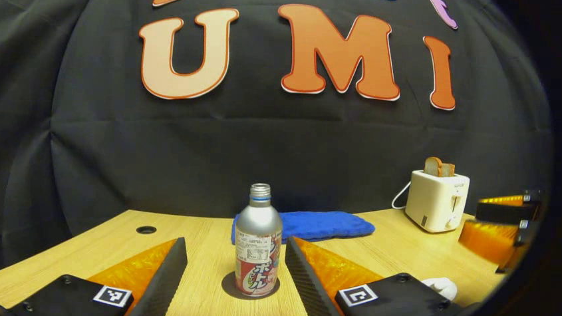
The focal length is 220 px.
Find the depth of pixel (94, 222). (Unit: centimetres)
45.0 centimetres
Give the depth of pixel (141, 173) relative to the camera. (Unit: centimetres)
48.5 centimetres
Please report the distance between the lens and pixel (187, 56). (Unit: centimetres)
45.2 centimetres
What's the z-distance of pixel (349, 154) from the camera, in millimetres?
549 millimetres
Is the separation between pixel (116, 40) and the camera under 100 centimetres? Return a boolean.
true
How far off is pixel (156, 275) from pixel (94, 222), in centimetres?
64.8 centimetres
